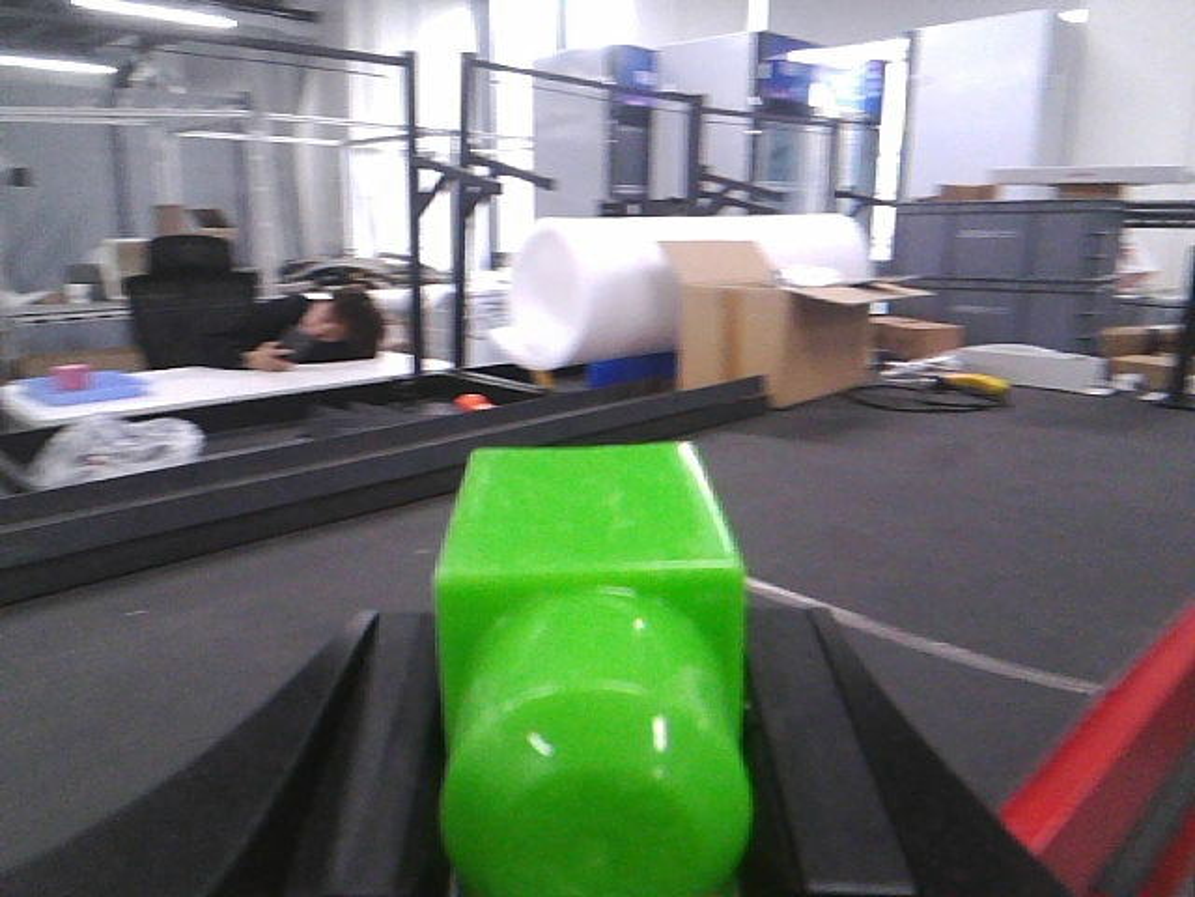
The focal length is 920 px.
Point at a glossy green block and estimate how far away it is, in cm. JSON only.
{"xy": [590, 570], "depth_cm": 9.8}
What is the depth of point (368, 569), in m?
1.050
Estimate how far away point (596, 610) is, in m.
0.095
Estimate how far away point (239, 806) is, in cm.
7.8
